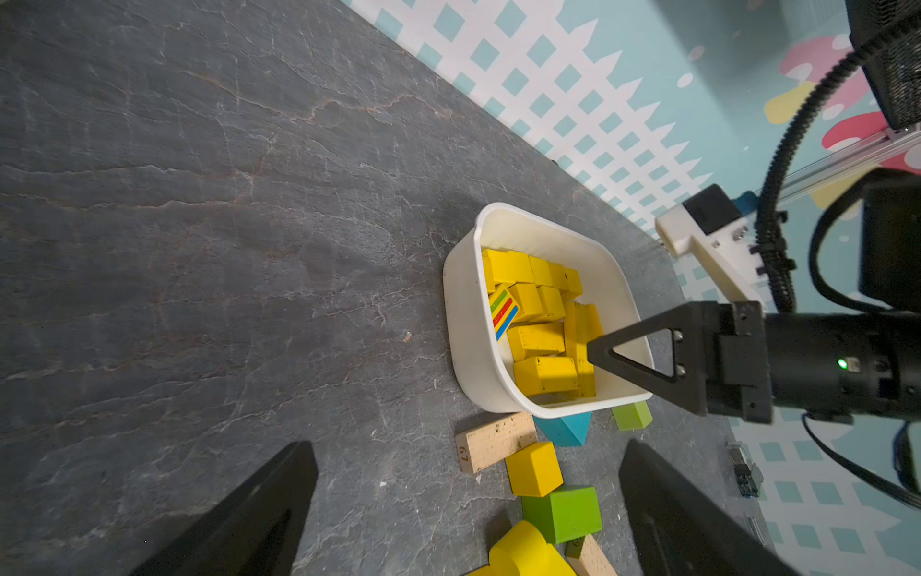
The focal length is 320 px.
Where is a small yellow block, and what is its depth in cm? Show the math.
Position in the image: (535, 476)
Endpoints: (509, 478), (559, 464)
Size in pixels = sqrt((559 - 509)^2 + (478 - 464)^2) = 52 px
True size ≈ 4.0 cm
Depth = focal length * true size / size in pixels = 320 * 4.0 / 52 = 24.6 cm
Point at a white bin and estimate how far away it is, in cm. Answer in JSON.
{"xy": [506, 229], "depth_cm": 30.2}
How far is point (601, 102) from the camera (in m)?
0.51
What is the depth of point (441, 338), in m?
0.26
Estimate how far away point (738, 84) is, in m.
0.50
